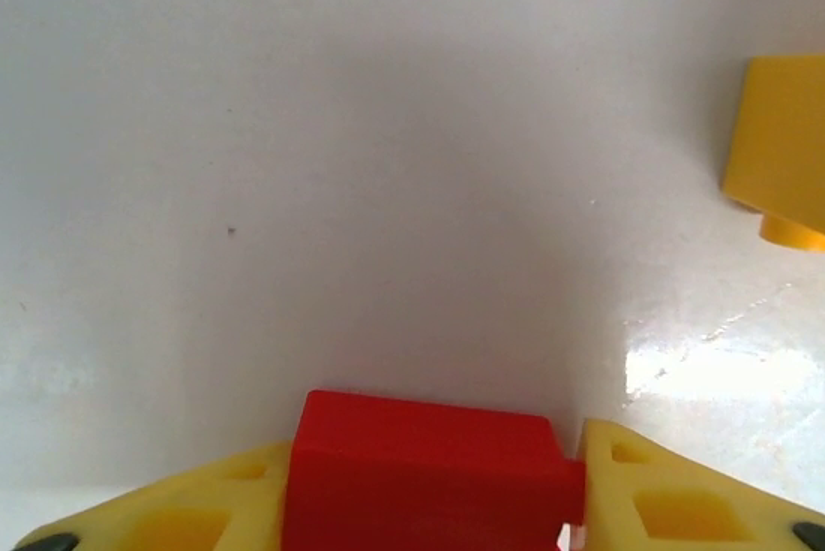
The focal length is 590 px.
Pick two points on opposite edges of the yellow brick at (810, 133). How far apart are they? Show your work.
Physical size ≈ 2.4 cm
Endpoints: (810, 56), (810, 249)
Size in pixels = 249 - 56 = 193 px
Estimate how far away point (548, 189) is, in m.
0.09
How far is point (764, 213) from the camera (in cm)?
8.1
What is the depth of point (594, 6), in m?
0.08
